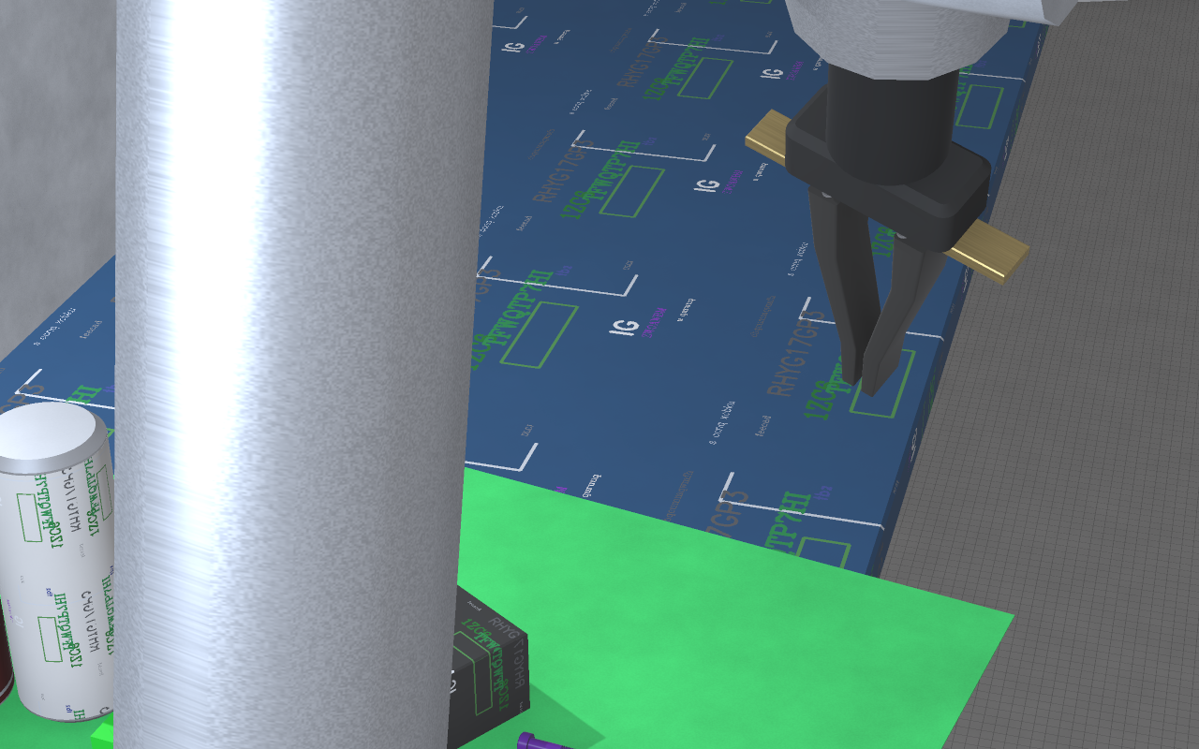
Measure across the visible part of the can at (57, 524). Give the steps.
Physical size ≈ 13.9 cm
Endpoints: (57, 402), (57, 721)
Apparent size = 721 - 402 = 319 px
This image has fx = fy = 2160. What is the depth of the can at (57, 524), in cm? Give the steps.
Distance from the camera = focal length * physical size / apparent size = 2160 * 13.9 / 319 = 94.1 cm
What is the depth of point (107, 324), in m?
1.237
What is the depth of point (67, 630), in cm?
89.9
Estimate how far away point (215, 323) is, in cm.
43.7
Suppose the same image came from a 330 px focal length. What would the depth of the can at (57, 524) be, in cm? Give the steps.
Distance from the camera = focal length * physical size / apparent size = 330 * 13.9 / 319 = 14.4 cm
